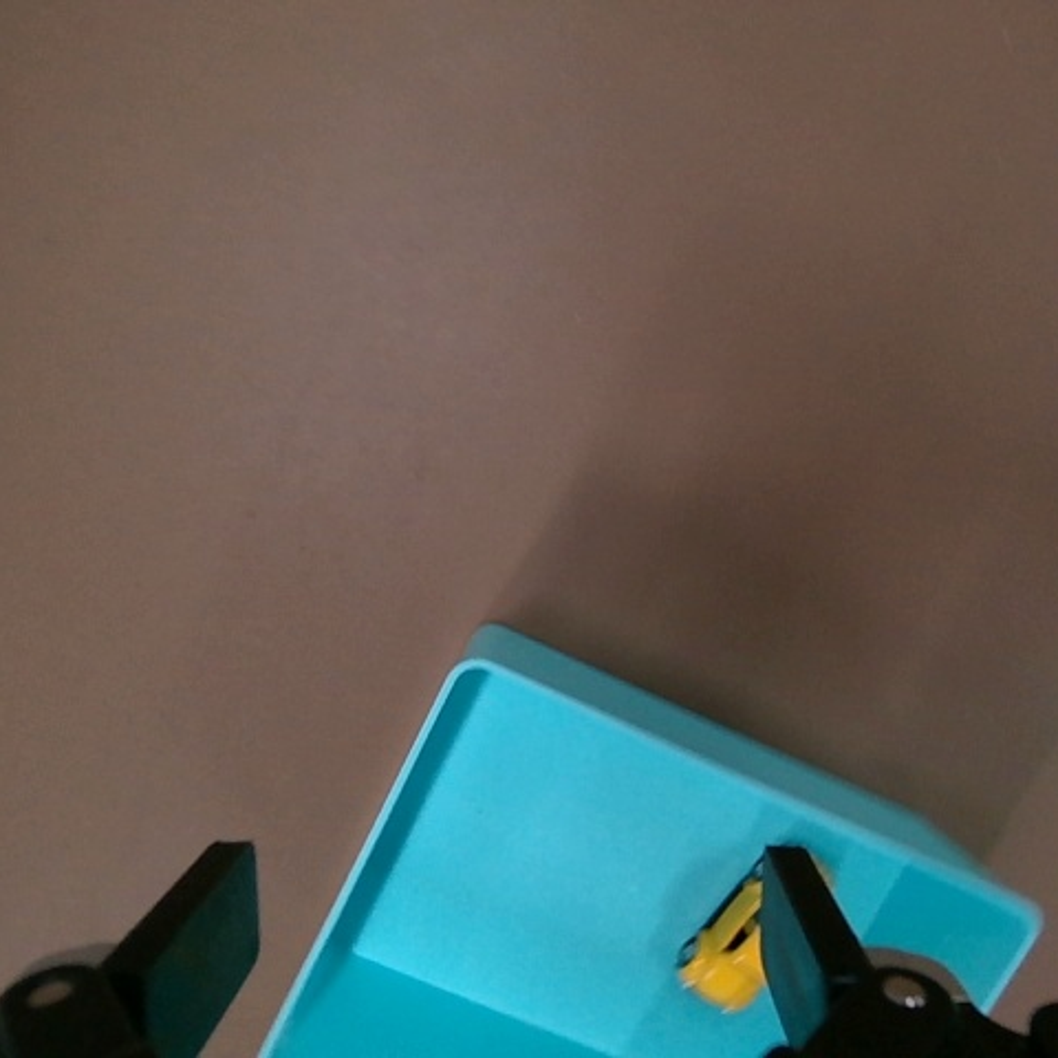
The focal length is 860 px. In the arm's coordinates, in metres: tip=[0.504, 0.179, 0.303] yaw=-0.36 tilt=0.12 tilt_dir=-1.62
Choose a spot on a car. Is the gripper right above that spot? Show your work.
Car: pixel (728, 955)
Going straight down, the gripper lands at: (526, 541)
Offset right in the picture ≈ 0.109 m
Offset up in the picture ≈ -0.240 m
Picture right, in the arm's axes = (cos(yaw), sin(yaw)) = (cos(-0.36), sin(-0.36)) = (0.936, -0.352)
Picture up, in the arm's axes = (-sin(yaw), cos(yaw)) = (0.352, 0.936)
Move = offset right × picture right + offset up × picture up = 0.109 × (0.936, -0.352) + (-0.240) × (0.352, 0.936) = (0.018, -0.263) m
New position = tip + move = (0.504, 0.179) + (0.018, -0.263) = (0.522, -0.084) m
Distance to move = √(0.018² + (-0.263)²) = 0.264 m
Lined up (within 0.02 m)? 0.264 ≥ 0.02, so no
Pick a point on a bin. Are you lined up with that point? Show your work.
Bin: pixel (516, 860)
Going straight down, the gripper lands at: (526, 541)
Offset right in the picture ≈ -0.011 m
Offset up in the picture ≈ -0.183 m
Picture right, in the arm's axes = (cos(yaw), sin(yaw)) = (cos(-0.36), sin(-0.36)) = (0.936, -0.352)
Picture up, in the arm's axes = (-sin(yaw), cos(yaw)) = (0.352, 0.936)
Move = offset right × picture right + offset up × picture up = -0.011 × (0.936, -0.352) + (-0.183) × (0.352, 0.936) = (-0.075, -0.167) m
New position = tip + move = (0.504, 0.179) + (-0.075, -0.167) = (0.429, 0.012) m
Distance to move = √((-0.075)² + (-0.167)²) = 0.183 m
Lined up (within 0.02 m)? 0.183 ≥ 0.02, so no
